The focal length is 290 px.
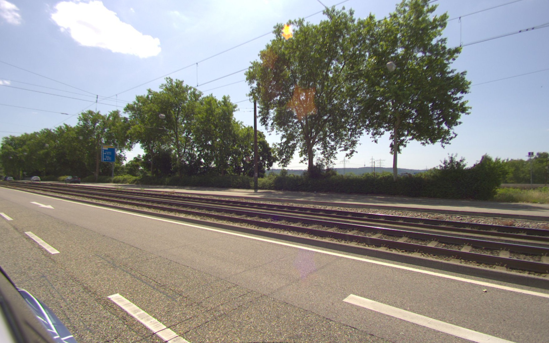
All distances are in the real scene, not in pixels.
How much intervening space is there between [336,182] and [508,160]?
13.2 meters

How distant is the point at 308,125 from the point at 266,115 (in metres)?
4.95

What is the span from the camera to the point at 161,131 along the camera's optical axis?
136ft

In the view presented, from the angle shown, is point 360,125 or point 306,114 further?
point 306,114

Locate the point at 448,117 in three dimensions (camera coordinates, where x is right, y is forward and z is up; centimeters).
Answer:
(1410, 2254, 409)

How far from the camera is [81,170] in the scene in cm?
7416

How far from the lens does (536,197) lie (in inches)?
739

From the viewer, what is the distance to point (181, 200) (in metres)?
17.4

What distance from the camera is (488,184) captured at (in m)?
20.3

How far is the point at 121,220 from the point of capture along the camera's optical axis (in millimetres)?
9556

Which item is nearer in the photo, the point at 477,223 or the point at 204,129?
the point at 477,223

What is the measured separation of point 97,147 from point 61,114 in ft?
180

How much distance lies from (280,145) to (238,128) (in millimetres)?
9087

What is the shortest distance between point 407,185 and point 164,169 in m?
40.9

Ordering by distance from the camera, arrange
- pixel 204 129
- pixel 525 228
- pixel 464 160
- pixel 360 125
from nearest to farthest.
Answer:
pixel 525 228
pixel 464 160
pixel 360 125
pixel 204 129

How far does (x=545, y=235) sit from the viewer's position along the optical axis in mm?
7818

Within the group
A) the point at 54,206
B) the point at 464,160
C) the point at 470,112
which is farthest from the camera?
the point at 470,112

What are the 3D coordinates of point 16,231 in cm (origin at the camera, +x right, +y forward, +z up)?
(-666, 749, -157)

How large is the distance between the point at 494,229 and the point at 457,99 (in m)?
16.0

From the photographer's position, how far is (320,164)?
1187 inches

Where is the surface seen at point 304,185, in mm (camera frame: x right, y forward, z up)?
(3556, 29857, -1492)

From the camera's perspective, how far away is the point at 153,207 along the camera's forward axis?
13358 mm

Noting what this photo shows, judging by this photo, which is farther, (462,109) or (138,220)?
(462,109)
